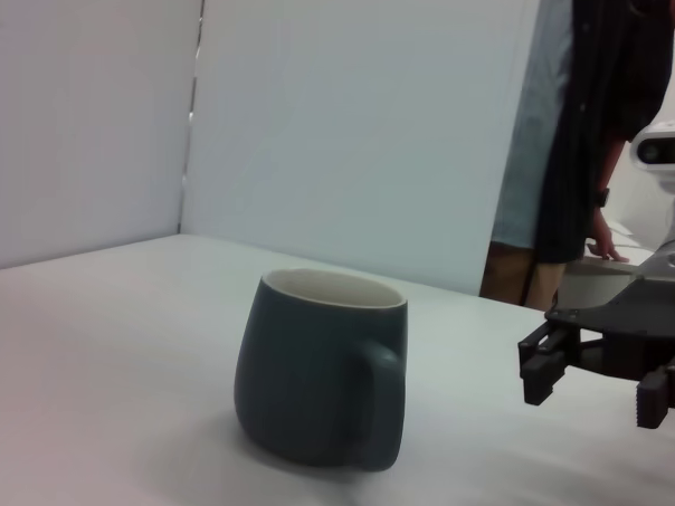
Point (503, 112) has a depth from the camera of 76.2 centimeters.
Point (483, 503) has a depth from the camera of 34.4 centimeters.
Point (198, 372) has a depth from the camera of 45.4 centimeters.
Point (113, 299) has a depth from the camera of 58.3 centimeters.
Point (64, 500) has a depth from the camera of 29.3 centimeters.
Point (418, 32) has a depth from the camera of 77.5 centimeters.
